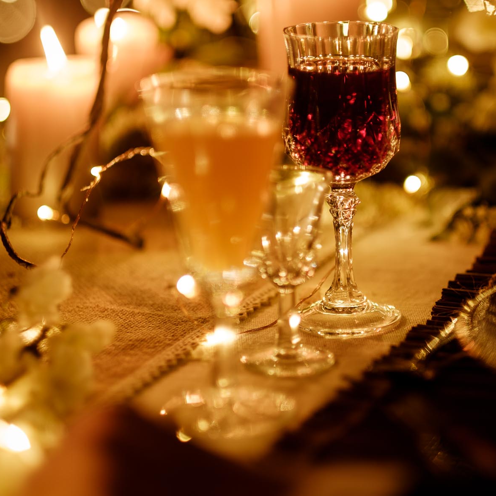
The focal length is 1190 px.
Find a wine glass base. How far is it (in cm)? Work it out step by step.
Location: (227, 412)
Edge pixels: (162, 415), (293, 409)
Apparent span = √((293 − 162)² + (415 − 409)²) = 131 px
Real span ≈ 5.9 cm
Distance from the camera = focal length × real span ÷ apparent span = 1190 × 5.9 ÷ 131 = 53.6 cm
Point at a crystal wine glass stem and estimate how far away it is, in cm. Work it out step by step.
Location: (343, 249)
Edge pixels: (343, 187), (344, 306)
Apparent span = √((344 − 343)² + (306 − 187)²) = 119 px
Real span ≈ 6.7 cm
Distance from the camera = focal length × real span ÷ apparent span = 1190 × 6.7 ÷ 119 = 67.0 cm
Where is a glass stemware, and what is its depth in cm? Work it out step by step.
Location: (219, 221)
Edge pixels: (211, 70), (229, 436)
Apparent span = √((229 − 211)² + (436 − 70)²) = 366 px
Real span ≈ 16.9 cm
Distance from the camera = focal length × real span ÷ apparent span = 1190 × 16.9 ÷ 366 = 54.9 cm
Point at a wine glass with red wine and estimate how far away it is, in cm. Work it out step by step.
Location: (344, 146)
Edge pixels: (339, 21), (347, 335)
Apparent span = √((347 − 339)² + (335 − 21)²) = 314 px
Real span ≈ 17.4 cm
Distance from the camera = focal length × real span ÷ apparent span = 1190 × 17.4 ÷ 314 = 65.9 cm
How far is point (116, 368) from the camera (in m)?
0.59
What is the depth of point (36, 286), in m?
0.59
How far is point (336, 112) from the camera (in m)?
0.66
